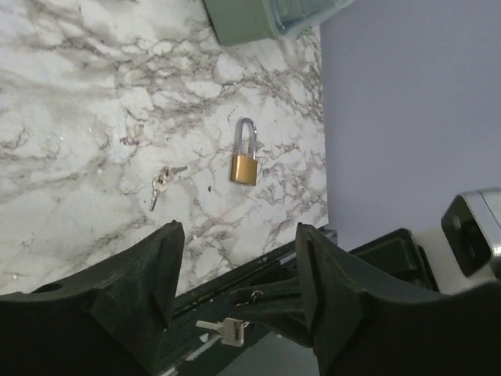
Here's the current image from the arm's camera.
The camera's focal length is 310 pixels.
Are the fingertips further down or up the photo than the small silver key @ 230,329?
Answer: up
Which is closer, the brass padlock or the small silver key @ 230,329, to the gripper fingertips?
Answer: the small silver key
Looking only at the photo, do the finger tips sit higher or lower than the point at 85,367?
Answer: higher
